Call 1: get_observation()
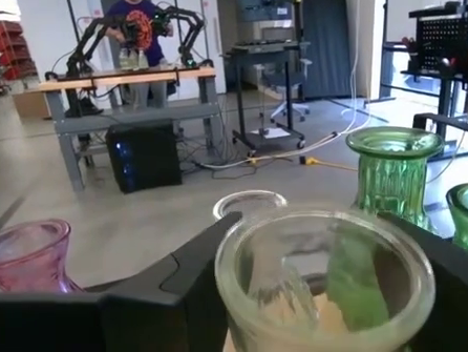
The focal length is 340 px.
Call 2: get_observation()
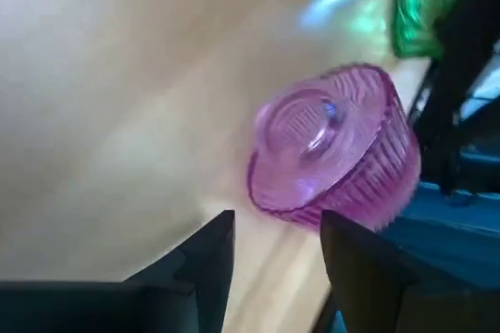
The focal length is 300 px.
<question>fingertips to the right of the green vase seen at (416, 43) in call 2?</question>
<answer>no</answer>
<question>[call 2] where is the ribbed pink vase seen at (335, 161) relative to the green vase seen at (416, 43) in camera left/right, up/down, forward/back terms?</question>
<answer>10.2 cm to the left, 10.0 cm down, 12.5 cm back</answer>
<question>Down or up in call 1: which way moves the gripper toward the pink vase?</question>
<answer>down</answer>
